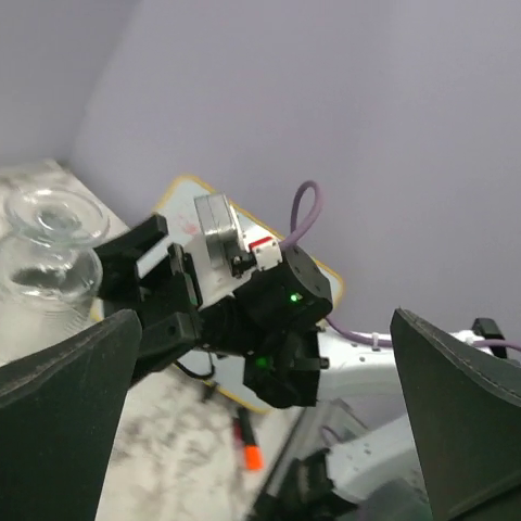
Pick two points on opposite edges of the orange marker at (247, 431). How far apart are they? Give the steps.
Real size ≈ 10.4 cm
Edges: (243, 408), (256, 470)
Apparent size = √((256 - 243)² + (470 - 408)²) = 63 px
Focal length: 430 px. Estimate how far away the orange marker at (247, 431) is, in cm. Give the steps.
Distance = focal length · real size / apparent size = 430 · 10.4 / 63 = 71.0 cm
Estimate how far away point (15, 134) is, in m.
0.766
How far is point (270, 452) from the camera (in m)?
0.724
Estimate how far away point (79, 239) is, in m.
0.252
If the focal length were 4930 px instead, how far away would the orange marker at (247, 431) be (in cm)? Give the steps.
Distance = focal length · real size / apparent size = 4930 · 10.4 / 63 = 813.8 cm
